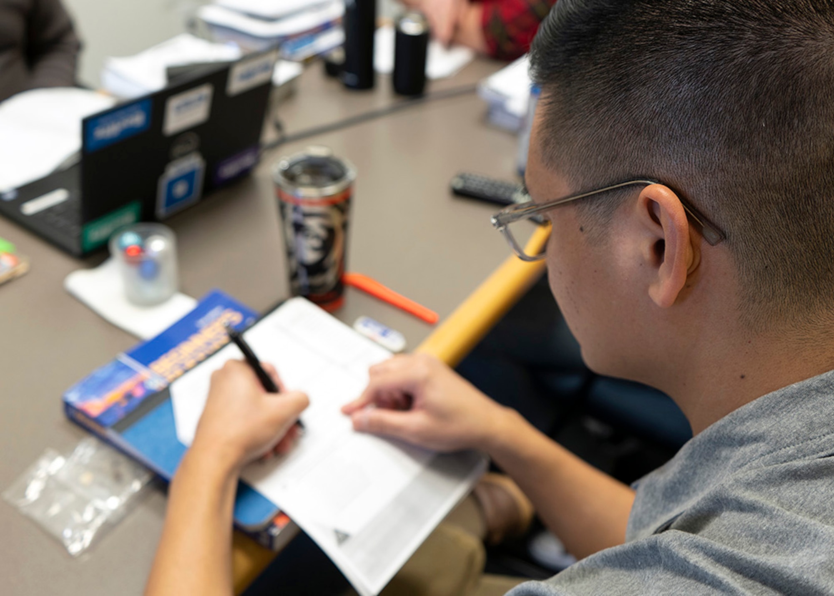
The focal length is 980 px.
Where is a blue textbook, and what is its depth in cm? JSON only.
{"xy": [148, 405], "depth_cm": 86.9}
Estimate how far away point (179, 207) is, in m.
1.120
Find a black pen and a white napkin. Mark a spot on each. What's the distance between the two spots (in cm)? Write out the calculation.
Black pen: pixel (254, 364), depth: about 85.5 cm
White napkin: pixel (118, 305), depth: about 97.9 cm
Gap across the image: about 16.3 cm
Depth gap = 97.9 - 85.5 = 12.4 cm
Straight-line distance = sqrt(gap across the image^2 + depth gap^2) = sqrt(16.3^2 + 12.4^2) = 20.5 cm
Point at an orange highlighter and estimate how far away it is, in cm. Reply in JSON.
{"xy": [389, 296], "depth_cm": 101.1}
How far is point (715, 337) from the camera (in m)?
0.715
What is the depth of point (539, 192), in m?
0.778
